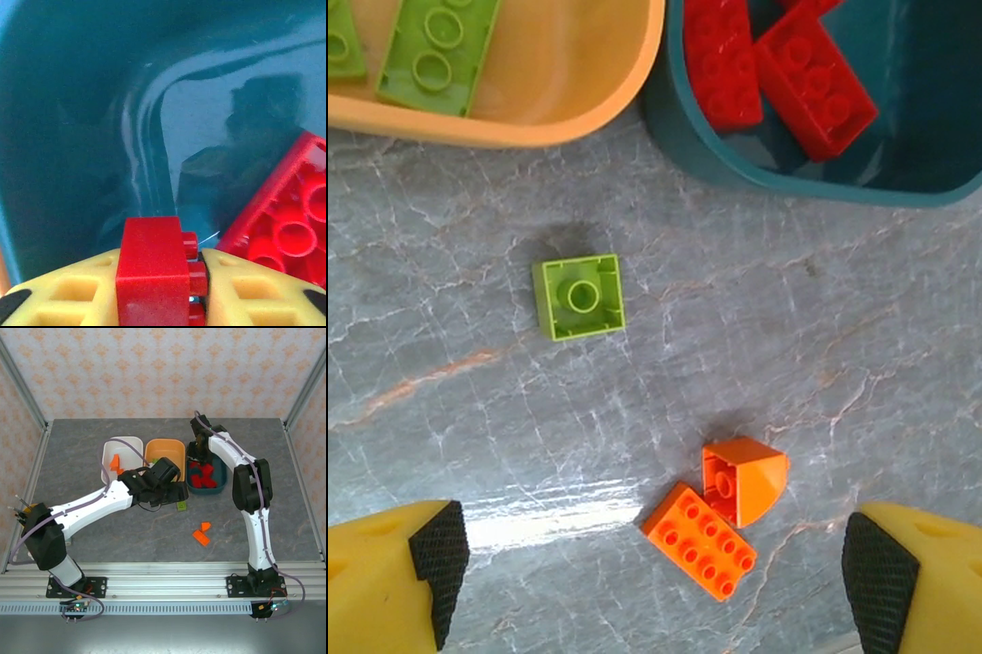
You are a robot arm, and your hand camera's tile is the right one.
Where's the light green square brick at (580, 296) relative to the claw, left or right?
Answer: left
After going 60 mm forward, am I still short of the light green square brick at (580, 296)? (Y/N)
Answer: Y
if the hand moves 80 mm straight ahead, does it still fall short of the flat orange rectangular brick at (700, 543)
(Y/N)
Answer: Y
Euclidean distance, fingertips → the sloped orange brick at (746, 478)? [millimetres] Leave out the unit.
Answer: 168
